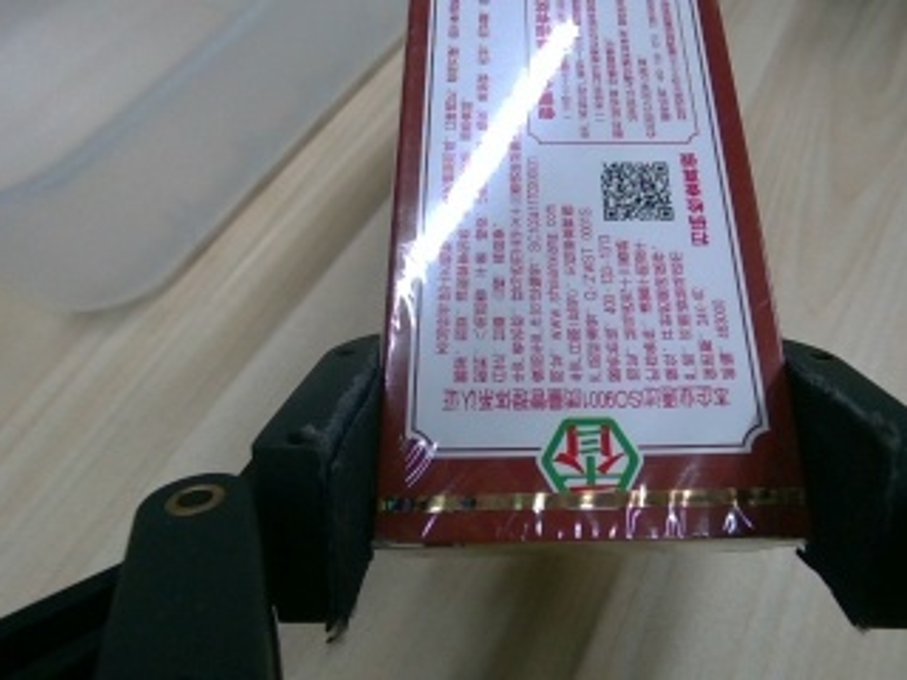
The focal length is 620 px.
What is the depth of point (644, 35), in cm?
10.6
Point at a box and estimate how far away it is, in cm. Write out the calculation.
Pixel: (590, 417)
Endpoints: (392, 272), (766, 272)
Size in pixels = 766 - 392 = 374 px
Real size ≈ 5.5 cm
Depth = focal length * real size / size in pixels = 620 * 5.5 / 374 = 9.1 cm
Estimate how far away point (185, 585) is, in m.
0.054
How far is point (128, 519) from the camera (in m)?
0.131
